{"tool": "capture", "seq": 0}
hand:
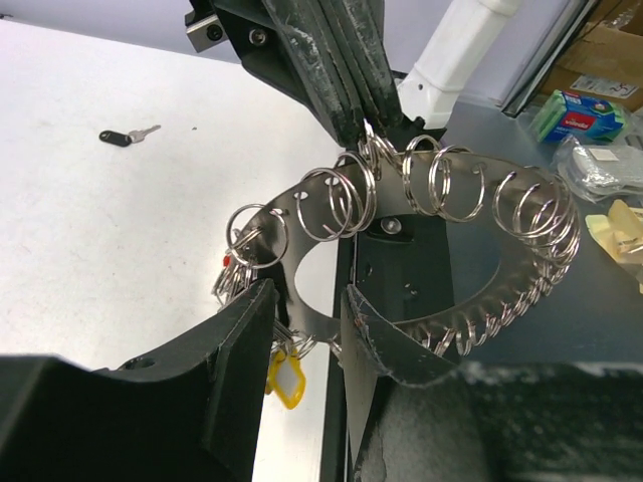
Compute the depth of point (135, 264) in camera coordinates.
That's 18.9 in.

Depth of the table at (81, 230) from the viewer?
About 19.4 in from the camera.

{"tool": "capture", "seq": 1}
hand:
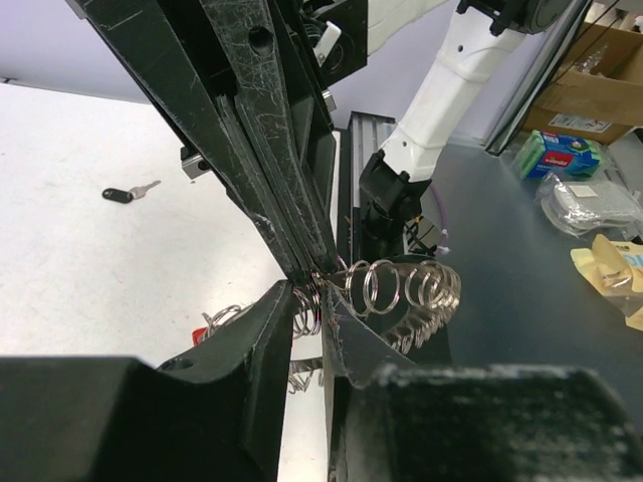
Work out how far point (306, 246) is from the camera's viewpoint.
Roughly 5.5 in from the viewpoint.

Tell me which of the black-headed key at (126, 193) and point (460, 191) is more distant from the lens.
Point (460, 191), I'd say.

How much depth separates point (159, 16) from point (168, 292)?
I'd say 16.1 in.

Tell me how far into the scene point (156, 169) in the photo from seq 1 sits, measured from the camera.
Close to 25.7 in.

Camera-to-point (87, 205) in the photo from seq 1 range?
23.3 in or so.

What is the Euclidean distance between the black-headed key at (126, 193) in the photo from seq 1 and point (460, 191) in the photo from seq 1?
Around 22.6 in.

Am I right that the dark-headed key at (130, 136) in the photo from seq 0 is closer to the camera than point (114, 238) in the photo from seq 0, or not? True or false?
false

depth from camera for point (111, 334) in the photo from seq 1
About 19.0 in from the camera.

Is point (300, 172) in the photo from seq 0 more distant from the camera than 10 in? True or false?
true

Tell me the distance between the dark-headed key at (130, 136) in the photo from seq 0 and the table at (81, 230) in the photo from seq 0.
It's about 6.8 in.

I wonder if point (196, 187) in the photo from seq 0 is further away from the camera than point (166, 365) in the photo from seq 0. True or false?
true

